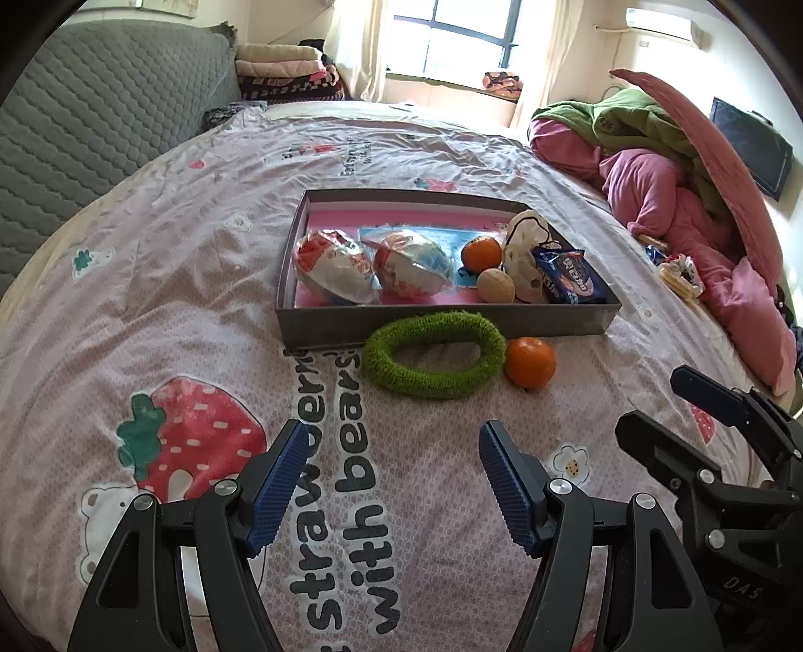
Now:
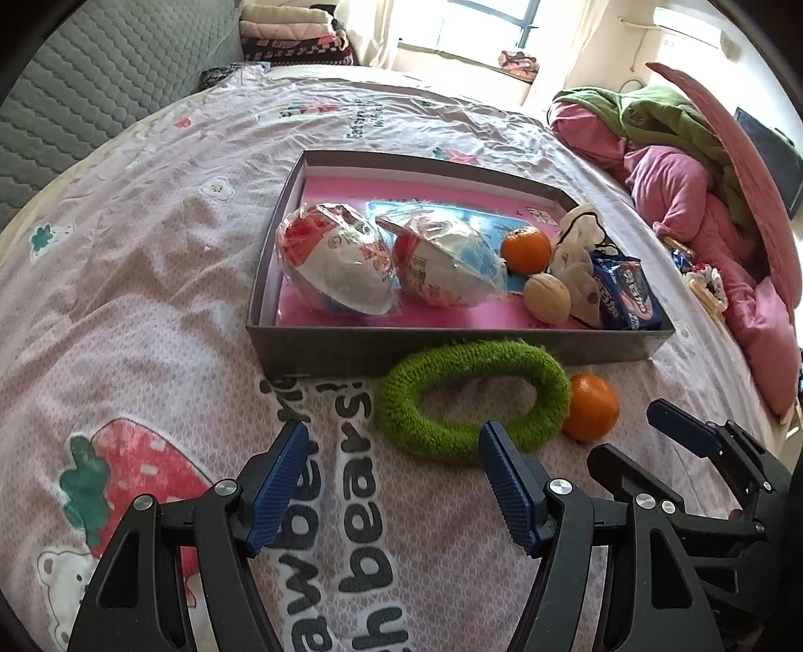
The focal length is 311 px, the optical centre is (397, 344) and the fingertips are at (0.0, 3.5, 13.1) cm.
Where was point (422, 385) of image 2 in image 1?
[392, 341]
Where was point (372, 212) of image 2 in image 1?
[360, 235]
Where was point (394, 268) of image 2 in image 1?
[373, 271]
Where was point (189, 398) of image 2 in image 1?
[232, 362]
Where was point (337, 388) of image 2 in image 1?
[337, 354]
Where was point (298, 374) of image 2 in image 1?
[309, 347]
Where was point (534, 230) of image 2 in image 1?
[485, 237]
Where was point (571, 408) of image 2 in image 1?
[507, 356]
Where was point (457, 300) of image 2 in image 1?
[419, 290]
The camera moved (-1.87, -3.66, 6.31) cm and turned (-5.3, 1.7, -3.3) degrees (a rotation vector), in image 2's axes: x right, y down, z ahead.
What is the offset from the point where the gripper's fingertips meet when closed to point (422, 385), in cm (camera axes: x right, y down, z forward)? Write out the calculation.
Same point in image 1: (392, 341)
Lens distortion: small
Without the rotation = (392, 341) rotated by (5.3, -1.7, 3.3) degrees = (384, 312)
Shift in y = 312 − 385 = -73 px
Pixels from centre = 312 − 344 = -32 px
Depth = (focal length × move down − pixels from centre × move ahead) / shift = (311 × (-3.66) − (-32) × 6.31) / (-73) = (-1138.26 − (-201.92)) / (-73) = -936.34 / (-73) = 12.8 cm
Right of the camera = (x − centre x) × depth / focal length = (422 − 397) × 12.8 / 311 = 1.0 cm
Down from the camera = (y − centre y) × depth / focal length = (385 − 344) × 12.8 / 311 = 1.7 cm
From the fingertips = (right, down, depth) − fingertips = (1.0, 1.7, 12.8) − (0.0, 3.5, 13.1) = (1.0, -1.8, -0.3) cm
Would closing now pinch that exact spot? maybe
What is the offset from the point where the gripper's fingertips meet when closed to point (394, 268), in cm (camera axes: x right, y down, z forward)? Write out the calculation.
Same point in image 1: (373, 271)
Lens distortion: small
Without the rotation = (373, 271) rotated by (5.3, -1.7, 3.3) degrees = (368, 238)
Shift in y = 238 − 268 = -30 px
Pixels from centre = 238 − 344 = -106 px
Depth = (focal length × move down − pixels from centre × move ahead) / shift = (311 × (-3.66) − (-106) × 6.31) / (-30) = (-1138.26 − (-668.86)) / (-30) = -469.4 / (-30) = 15.6 cm
Right of the camera = (x − centre x) × depth / focal length = (394 − 397) × 15.6 / 311 = -0.2 cm
Down from the camera = (y − centre y) × depth / focal length = (268 − 344) × 15.6 / 311 = -3.8 cm
From the fingertips = (right, down, depth) − fingertips = (-0.2, -3.8, 15.6) − (0.0, 3.5, 13.1) = (-0.2, -7.3, 2.5) cm
Would closing now pinch that exact spot? no
